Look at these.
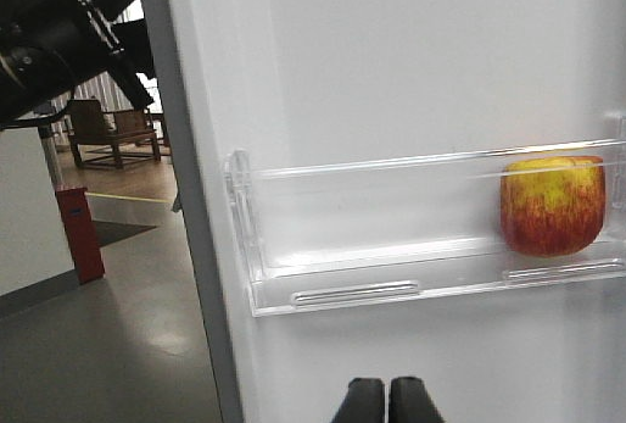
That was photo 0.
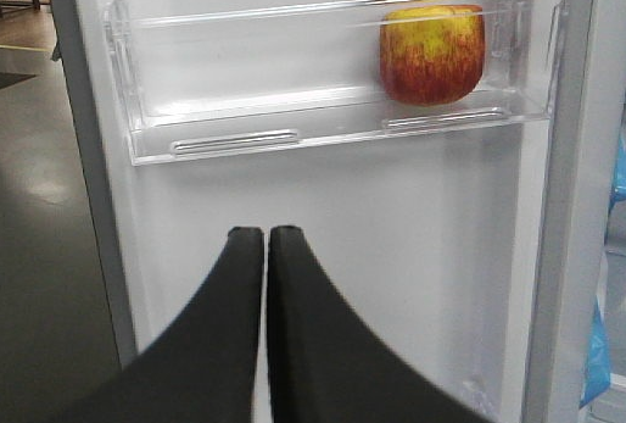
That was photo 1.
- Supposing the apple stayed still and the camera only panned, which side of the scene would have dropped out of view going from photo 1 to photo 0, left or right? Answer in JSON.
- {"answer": "right"}
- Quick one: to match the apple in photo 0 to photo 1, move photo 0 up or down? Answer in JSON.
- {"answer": "up"}
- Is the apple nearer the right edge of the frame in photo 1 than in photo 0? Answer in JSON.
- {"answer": "no"}
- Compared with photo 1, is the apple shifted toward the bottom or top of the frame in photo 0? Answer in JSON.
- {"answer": "bottom"}
